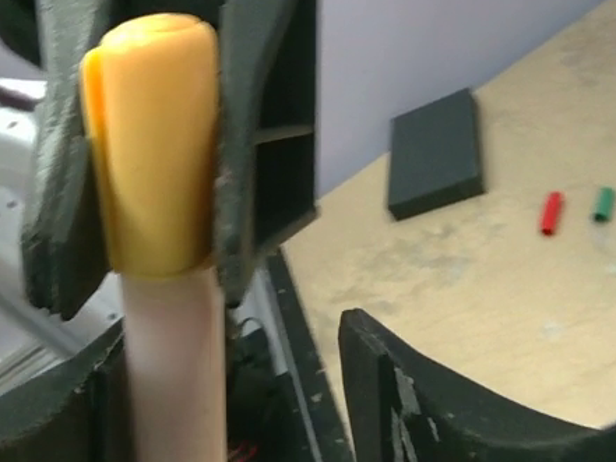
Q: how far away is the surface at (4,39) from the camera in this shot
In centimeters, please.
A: 24.8
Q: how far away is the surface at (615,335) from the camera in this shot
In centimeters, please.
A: 44.9
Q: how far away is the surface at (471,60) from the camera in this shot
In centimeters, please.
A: 74.2
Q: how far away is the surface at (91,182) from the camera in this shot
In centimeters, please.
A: 9.4
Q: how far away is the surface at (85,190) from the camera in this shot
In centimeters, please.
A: 9.3
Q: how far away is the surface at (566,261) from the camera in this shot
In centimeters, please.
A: 51.0
